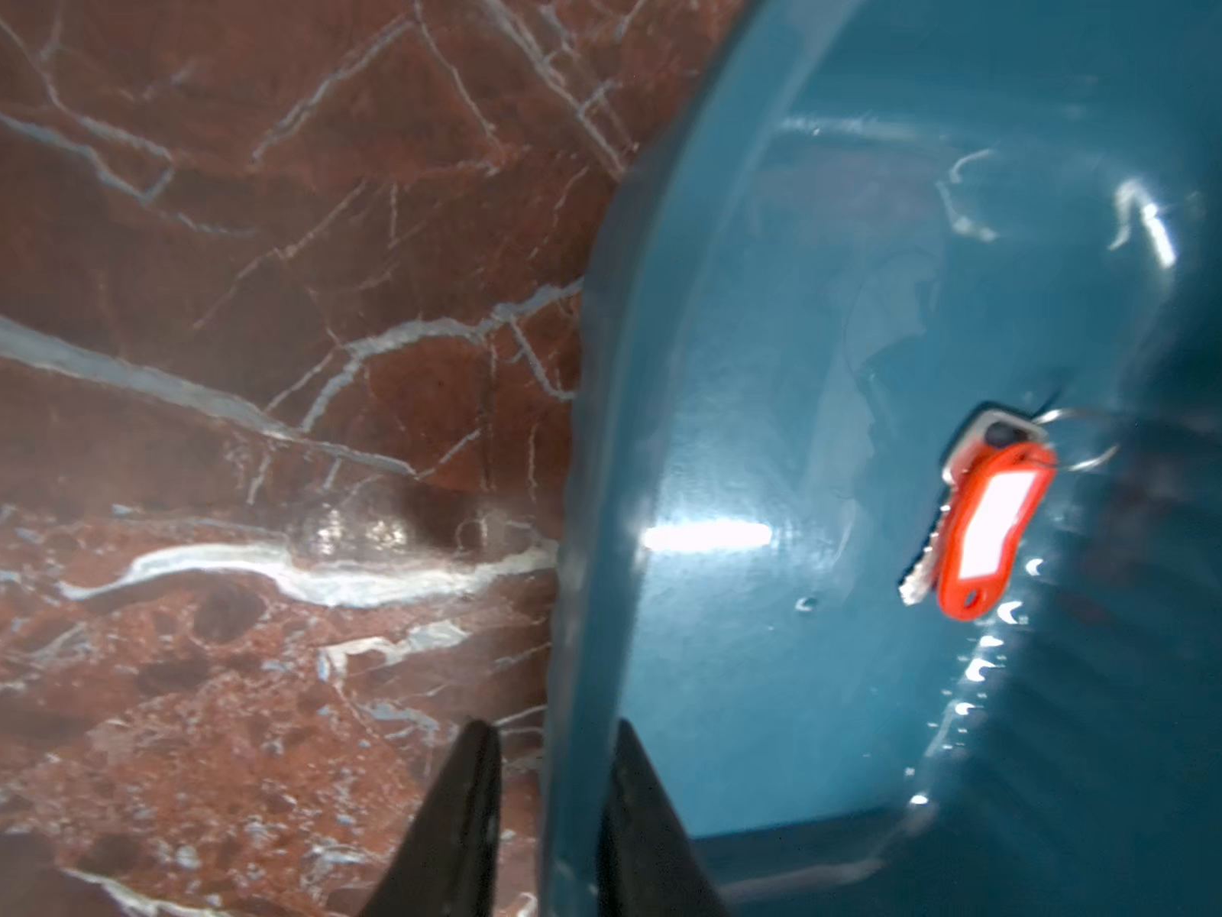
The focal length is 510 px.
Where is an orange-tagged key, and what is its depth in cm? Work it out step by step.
Location: (999, 494)
Opposite edges: (947, 614), (1022, 443)
Span in pixels = sqrt((1022 - 947)**2 + (614 - 443)**2) = 187 px
True span ~ 4.8 cm
Depth = focal length * true span / span in pixels = 510 * 4.8 / 187 = 13.1 cm
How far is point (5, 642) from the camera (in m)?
0.111
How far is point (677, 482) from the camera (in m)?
0.120
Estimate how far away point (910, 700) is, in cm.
16.0
